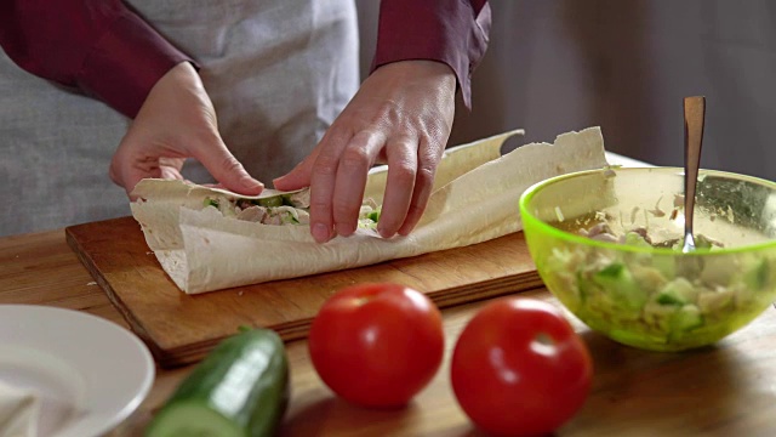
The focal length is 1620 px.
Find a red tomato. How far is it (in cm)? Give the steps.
Position in the image: (377, 344)
Edges: (309, 350), (443, 336)
Size in pixels = sqrt((443 - 309)**2 + (350 - 336)**2) = 135 px
True size ~ 7.7 cm
Depth = focal length * true size / size in pixels = 1620 * 7.7 / 135 = 92.4 cm
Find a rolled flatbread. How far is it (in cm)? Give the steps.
Position in the image: (295, 251)
Edges: (157, 255), (604, 164)
Size in pixels = sqrt((604 - 157)**2 + (255 - 164)**2) = 456 px
True size ~ 34.5 cm
Depth = focal length * true size / size in pixels = 1620 * 34.5 / 456 = 122.6 cm
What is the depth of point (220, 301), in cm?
112.5
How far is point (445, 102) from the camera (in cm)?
130.5
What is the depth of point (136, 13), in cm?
148.0
